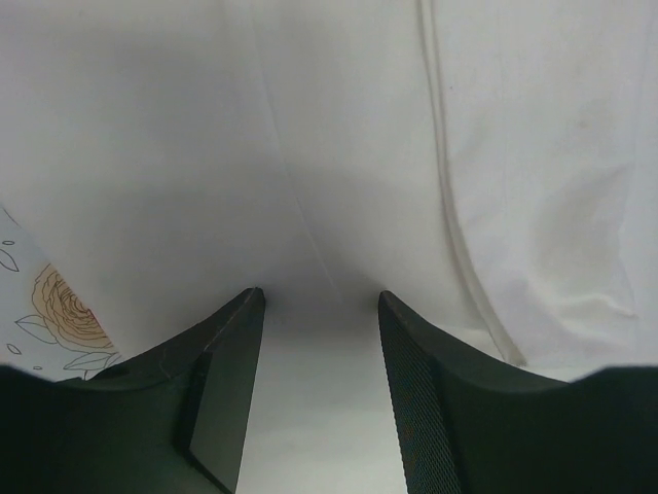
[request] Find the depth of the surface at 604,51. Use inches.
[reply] 5
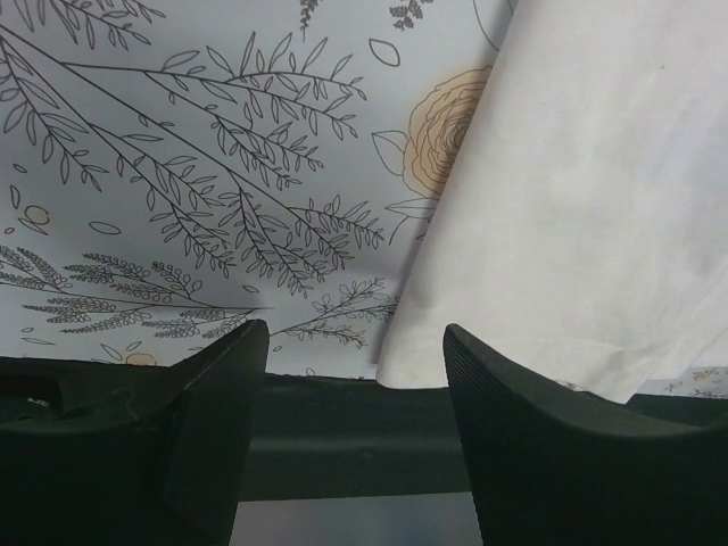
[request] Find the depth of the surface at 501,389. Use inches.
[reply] 4
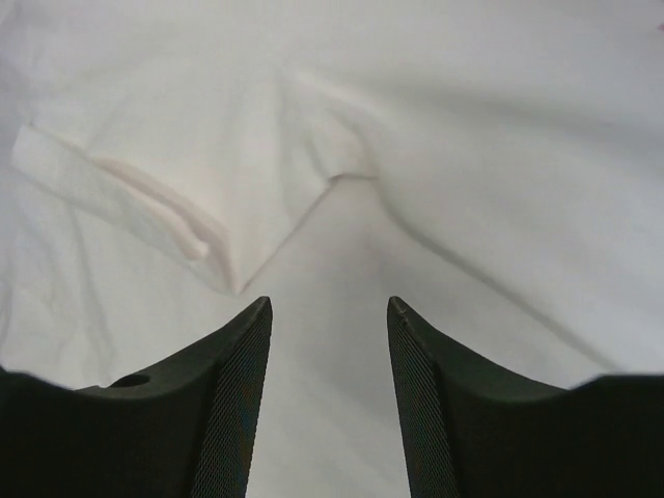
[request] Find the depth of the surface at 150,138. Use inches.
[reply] 10
